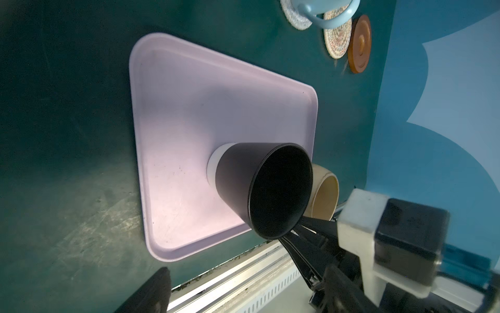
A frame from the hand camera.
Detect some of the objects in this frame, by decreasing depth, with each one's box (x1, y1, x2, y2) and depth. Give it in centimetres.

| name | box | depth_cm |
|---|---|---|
| brown round coaster | [348, 15, 372, 73] | 41.1 |
| woven round coaster | [323, 6, 352, 59] | 34.9 |
| woven round coaster | [280, 0, 312, 30] | 27.3 |
| pink tray | [129, 33, 317, 261] | 19.2 |

